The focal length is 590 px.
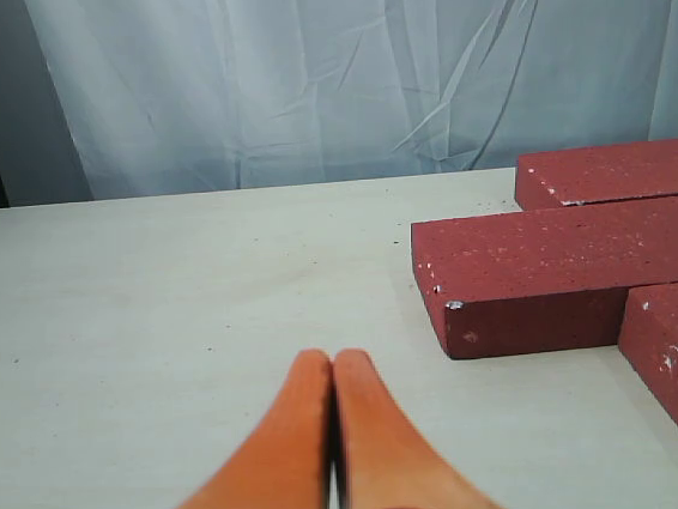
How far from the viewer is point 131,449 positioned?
1.181 feet

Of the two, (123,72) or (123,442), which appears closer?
(123,442)

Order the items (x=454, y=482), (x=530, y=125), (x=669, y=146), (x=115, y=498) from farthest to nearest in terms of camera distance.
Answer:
(x=530, y=125) → (x=669, y=146) → (x=115, y=498) → (x=454, y=482)

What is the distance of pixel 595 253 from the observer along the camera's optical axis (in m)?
0.419

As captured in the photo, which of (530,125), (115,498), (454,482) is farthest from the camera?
(530,125)

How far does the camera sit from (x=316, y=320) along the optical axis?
459 mm

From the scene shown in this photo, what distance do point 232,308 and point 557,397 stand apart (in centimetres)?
25.1

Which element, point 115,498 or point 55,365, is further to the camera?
point 55,365

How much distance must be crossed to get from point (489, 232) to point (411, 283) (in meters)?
0.078

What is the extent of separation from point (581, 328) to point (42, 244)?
51.4 cm

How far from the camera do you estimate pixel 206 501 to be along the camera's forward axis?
0.068 metres

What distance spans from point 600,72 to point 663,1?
3.53 inches

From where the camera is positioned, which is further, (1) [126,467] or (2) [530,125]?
(2) [530,125]

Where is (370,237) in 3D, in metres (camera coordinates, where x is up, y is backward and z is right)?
(0.016, -0.568, 0.031)

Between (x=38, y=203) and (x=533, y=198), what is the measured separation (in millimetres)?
599

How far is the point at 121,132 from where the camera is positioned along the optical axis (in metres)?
0.705

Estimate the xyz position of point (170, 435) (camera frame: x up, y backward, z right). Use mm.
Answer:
(-112, -368, -104)

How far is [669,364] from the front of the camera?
0.345 meters

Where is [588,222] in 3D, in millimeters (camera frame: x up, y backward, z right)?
(25, -459, 191)

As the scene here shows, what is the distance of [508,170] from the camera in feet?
2.243

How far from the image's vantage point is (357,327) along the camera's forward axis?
44.7cm

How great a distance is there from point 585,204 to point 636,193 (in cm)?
4.5

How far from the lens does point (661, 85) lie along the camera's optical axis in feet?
2.239
